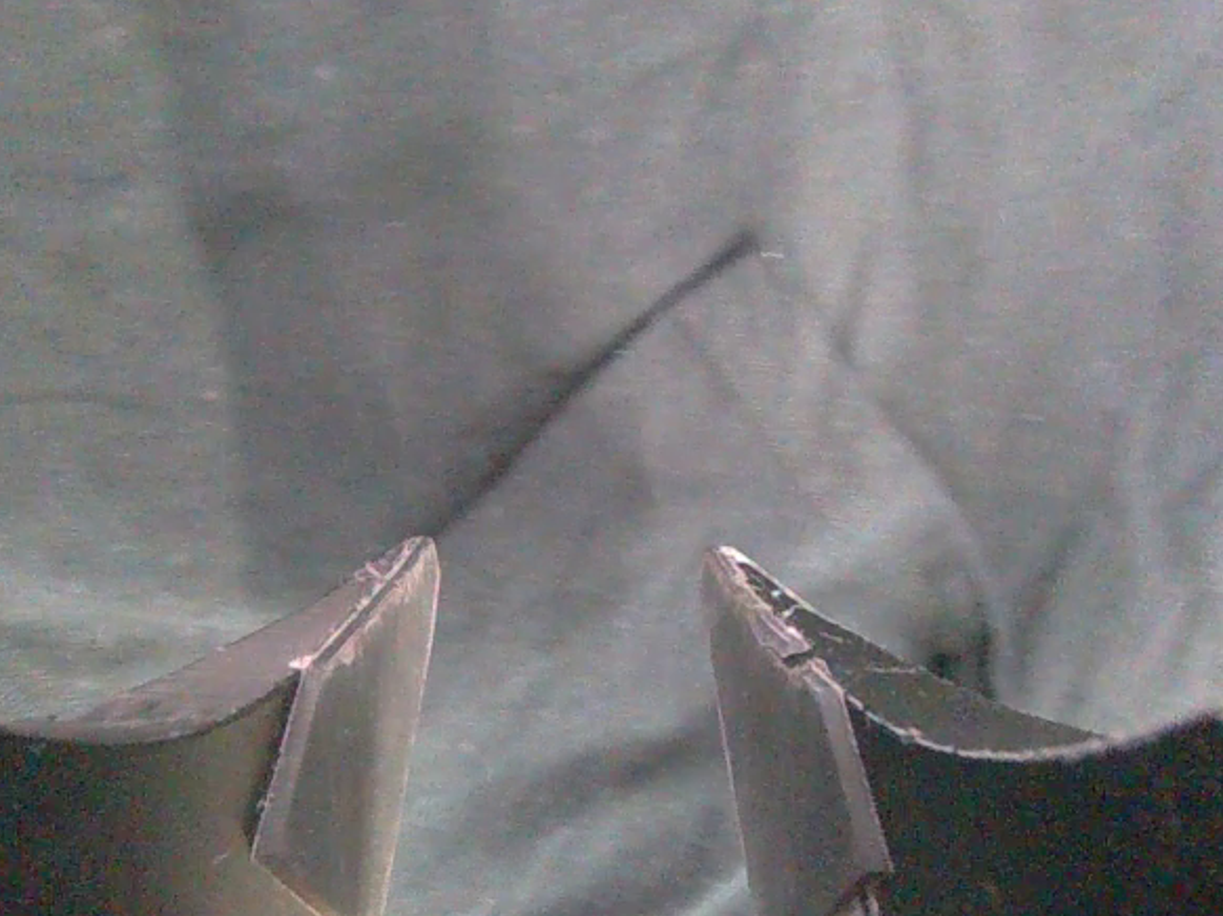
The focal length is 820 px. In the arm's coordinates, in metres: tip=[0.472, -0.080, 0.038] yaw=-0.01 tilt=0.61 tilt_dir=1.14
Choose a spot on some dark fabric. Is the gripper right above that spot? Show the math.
Dark fabric: at (312, 253)
Spot straight below the gripper: (535, 514)
Gap right in the image ≈ -0.041 m
Gap up in the image ≈ 0.054 m
Image right, in the arm's axes = (cos(yaw), sin(yaw)) = (cos(-0.01), sin(-0.01)) = (1.000, -0.010)
Image up, in the arm's axes = (-sin(yaw), cos(yaw)) = (0.010, 1.000)
Move = gap right · image right + gap up · image up = -0.041 · (1.000, -0.010) + 0.054 · (0.010, 1.000) = (-0.040, 0.054) m
Goal = tip + move = (0.472, -0.080) + (-0.040, 0.054) = (0.432, -0.026) m
Length of the move = √((-0.040)² + 0.054²) = 0.067 m
Lined up (within 0.02 m)? 0.067 ≥ 0.02, so no
